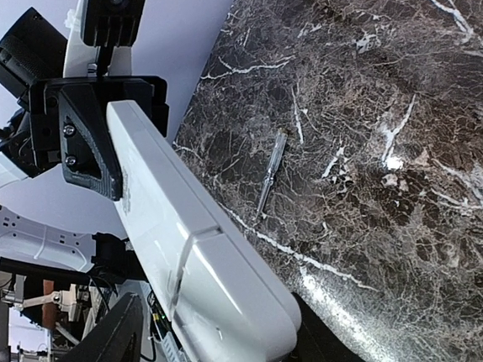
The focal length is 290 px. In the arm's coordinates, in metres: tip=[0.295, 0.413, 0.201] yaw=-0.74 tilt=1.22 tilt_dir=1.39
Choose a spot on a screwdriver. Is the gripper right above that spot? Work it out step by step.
Screwdriver: at (281, 137)
Where the gripper would land: (211, 307)
Offset right in the image ≈ -0.108 m (measured parallel to the ground, though from here the point appears right of the landing spot)
Offset up in the image ≈ 0.188 m
Image right, in the arm's axes = (cos(yaw), sin(yaw)) = (cos(-0.74), sin(-0.74)) = (0.738, -0.674)
Image up, in the arm's axes = (-sin(yaw), cos(yaw)) = (0.674, 0.738)
Move = offset right * image right + offset up * image up = -0.108 * (0.738, -0.674) + 0.188 * (0.674, 0.738) = (0.047, 0.212) m
Goal = tip + move = (0.295, 0.413) + (0.047, 0.212) = (0.342, 0.625) m
Distance to move = sqrt(0.047^2 + 0.212^2) = 0.217 m
Lined up (within 0.02 m)? 0.217 >= 0.02, so no
